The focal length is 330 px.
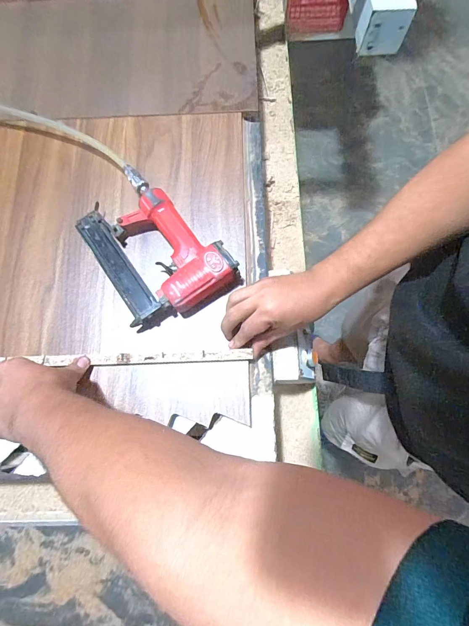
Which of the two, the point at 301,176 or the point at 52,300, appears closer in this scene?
the point at 52,300

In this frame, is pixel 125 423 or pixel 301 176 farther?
pixel 301 176

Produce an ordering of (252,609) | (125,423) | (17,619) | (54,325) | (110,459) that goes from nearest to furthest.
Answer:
(252,609) < (110,459) < (125,423) < (54,325) < (17,619)

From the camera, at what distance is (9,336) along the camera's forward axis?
1.671 ft

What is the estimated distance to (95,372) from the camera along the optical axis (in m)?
0.491

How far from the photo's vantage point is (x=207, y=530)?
14.8cm

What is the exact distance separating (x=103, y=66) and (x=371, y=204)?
1243 millimetres

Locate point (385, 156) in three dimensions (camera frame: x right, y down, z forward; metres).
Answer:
(0.726, -0.754, 1.593)

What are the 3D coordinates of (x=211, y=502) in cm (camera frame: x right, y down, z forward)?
(-1.1, 9.3, 16.3)

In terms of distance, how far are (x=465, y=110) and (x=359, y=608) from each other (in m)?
2.115

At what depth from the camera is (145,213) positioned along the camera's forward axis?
0.517m

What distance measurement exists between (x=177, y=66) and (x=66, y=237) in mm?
391

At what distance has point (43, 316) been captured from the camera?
514mm

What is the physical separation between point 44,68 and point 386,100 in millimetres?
1623

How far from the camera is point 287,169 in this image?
0.709m

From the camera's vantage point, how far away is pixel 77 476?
0.703 feet

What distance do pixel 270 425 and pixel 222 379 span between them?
100 mm

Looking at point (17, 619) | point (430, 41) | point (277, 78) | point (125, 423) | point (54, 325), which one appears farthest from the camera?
point (430, 41)

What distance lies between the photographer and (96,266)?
53.2 cm

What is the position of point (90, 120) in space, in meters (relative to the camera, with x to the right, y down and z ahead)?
(-0.258, -0.344, 0.592)

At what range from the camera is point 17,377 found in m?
0.375

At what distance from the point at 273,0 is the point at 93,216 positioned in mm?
792

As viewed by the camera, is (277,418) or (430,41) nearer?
(277,418)
